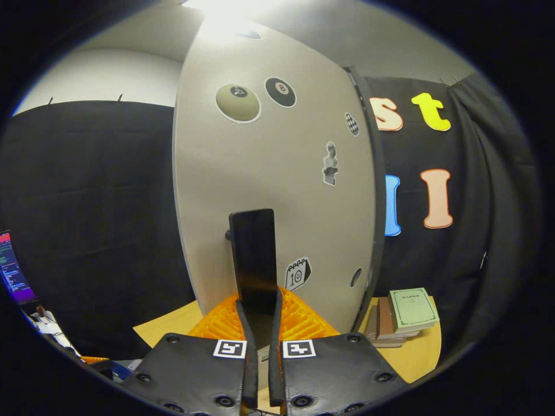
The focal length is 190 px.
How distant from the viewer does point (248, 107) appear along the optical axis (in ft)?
0.43

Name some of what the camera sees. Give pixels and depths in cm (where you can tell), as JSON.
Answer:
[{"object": "dark vertical handle", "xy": [253, 260], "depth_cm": 11.0}, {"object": "books", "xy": [403, 315]}]

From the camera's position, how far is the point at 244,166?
13.1 cm

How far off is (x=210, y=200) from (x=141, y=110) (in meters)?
0.96

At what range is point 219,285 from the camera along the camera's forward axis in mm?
116

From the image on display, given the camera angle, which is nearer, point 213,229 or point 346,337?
point 346,337

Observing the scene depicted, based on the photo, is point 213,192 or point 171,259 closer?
point 213,192

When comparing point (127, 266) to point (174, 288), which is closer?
point (127, 266)

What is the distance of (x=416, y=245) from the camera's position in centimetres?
68.1

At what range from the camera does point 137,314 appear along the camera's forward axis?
683 mm

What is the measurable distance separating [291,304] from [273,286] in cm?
2.0

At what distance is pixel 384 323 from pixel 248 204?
26.70 inches

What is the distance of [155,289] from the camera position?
2.573 ft

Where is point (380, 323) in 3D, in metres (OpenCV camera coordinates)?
(0.369, 0.447, 0.445)

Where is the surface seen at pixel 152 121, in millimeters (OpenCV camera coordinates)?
(-610, -504, 668)

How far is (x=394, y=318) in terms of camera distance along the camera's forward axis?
435mm

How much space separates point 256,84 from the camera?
13.4cm

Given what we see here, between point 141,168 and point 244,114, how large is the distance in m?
0.85
